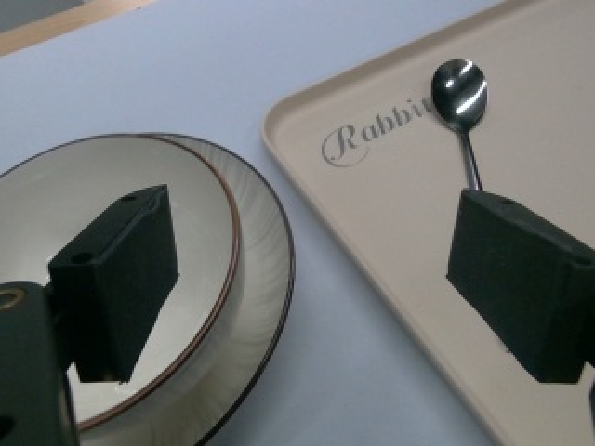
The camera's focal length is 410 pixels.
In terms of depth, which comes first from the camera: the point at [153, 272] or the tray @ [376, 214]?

the point at [153, 272]

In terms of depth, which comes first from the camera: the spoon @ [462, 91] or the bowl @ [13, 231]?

the bowl

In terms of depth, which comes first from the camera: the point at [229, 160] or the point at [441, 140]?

the point at [229, 160]

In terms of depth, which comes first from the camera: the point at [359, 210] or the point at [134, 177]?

the point at [134, 177]

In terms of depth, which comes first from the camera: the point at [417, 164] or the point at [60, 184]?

the point at [60, 184]

